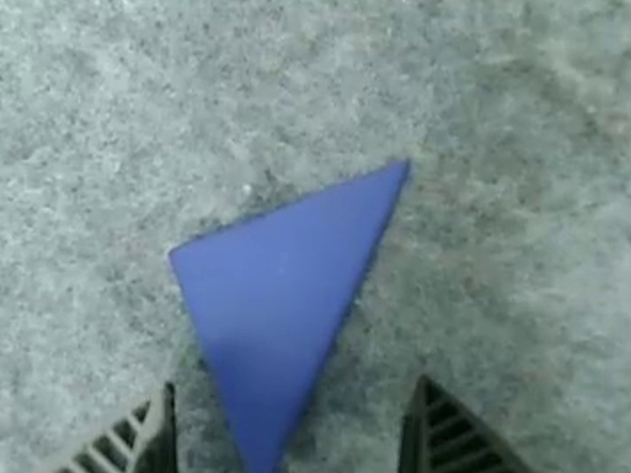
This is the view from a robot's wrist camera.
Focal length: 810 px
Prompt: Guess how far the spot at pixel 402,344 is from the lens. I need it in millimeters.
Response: roughly 134 mm

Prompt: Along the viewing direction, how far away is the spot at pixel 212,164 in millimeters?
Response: roughly 136 mm

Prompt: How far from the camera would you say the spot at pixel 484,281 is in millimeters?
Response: roughly 136 mm

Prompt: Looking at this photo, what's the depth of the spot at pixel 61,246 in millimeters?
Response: roughly 132 mm

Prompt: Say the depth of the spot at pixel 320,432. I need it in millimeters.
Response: roughly 130 mm

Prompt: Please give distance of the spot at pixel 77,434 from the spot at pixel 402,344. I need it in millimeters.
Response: roughly 55 mm

